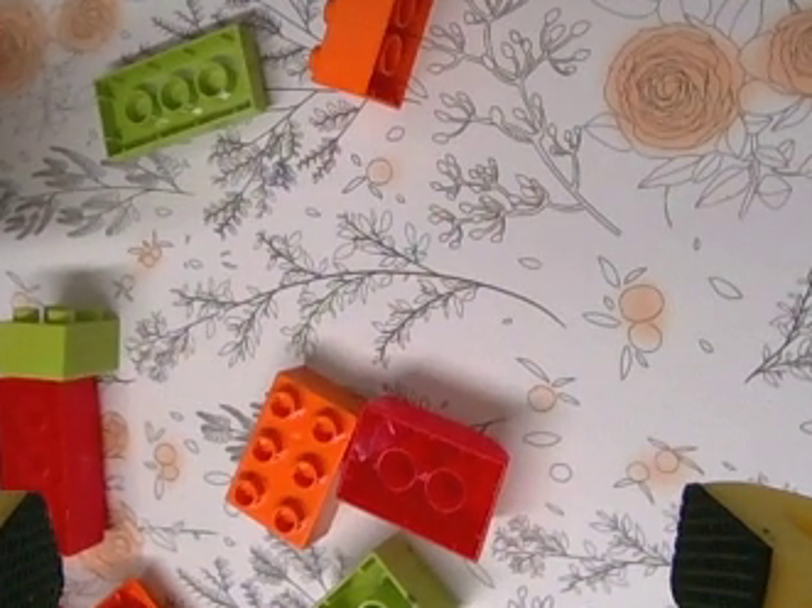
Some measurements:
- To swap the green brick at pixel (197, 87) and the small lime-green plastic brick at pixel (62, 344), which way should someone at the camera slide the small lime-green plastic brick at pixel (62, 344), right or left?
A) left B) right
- B
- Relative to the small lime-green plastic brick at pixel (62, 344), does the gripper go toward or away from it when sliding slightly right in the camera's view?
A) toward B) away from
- B
